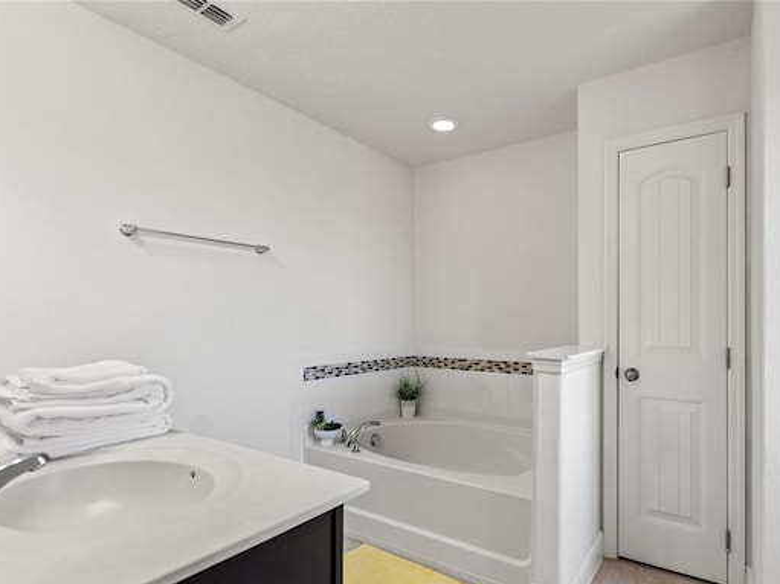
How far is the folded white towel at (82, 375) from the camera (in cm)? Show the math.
Edges: (19, 379), (144, 367)
True size ≈ 38.6 cm
Apparent size = √((144 − 19)² + (379 − 367)²) = 126 px
Focal length ≈ 450 px
Depth = focal length × true size / apparent size = 450 × 38.6 / 126 = 137.9 cm
